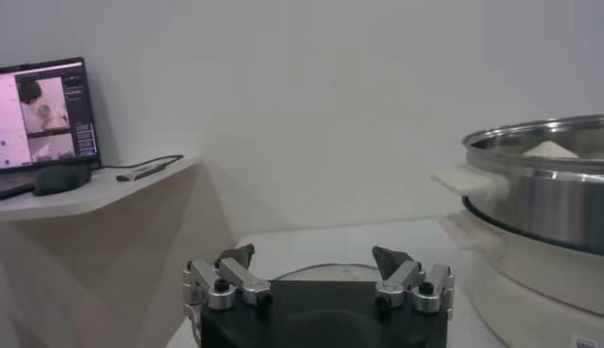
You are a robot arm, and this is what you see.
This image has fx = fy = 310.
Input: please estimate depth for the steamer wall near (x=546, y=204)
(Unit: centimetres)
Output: ~25.8 centimetres
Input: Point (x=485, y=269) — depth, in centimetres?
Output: ~34.8 centimetres
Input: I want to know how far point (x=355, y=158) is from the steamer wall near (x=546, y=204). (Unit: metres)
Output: ~0.449 metres
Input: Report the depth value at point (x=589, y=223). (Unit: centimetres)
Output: ~23.7 centimetres
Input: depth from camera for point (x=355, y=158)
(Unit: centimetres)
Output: ~69.4 centimetres
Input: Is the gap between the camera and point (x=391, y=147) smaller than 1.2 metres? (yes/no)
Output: Yes
